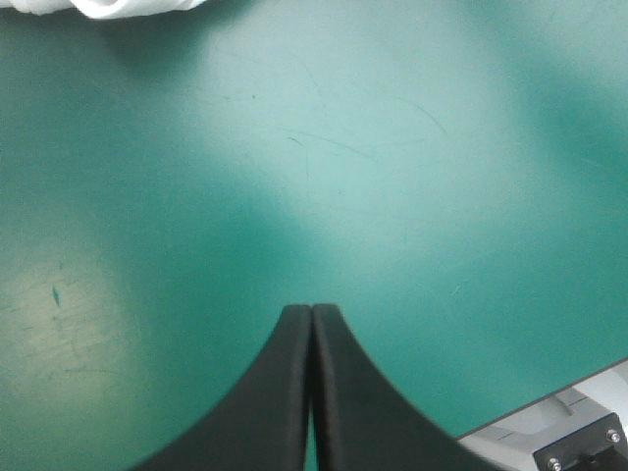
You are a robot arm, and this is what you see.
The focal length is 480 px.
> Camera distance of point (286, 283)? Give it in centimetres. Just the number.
26.9
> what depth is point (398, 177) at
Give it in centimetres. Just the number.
26.6
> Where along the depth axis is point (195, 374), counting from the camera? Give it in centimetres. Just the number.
25.7
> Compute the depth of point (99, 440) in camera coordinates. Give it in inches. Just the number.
9.9
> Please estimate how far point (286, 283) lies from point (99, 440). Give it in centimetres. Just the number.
12.3
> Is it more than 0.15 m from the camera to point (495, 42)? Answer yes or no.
yes
